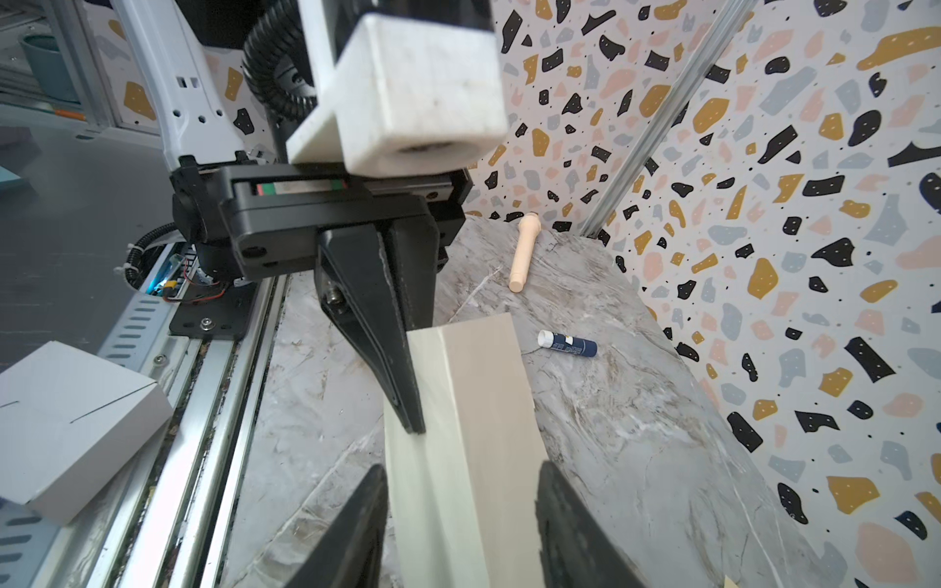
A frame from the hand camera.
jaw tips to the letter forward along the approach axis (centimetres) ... 2.7
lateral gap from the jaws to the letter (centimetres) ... right 0.5
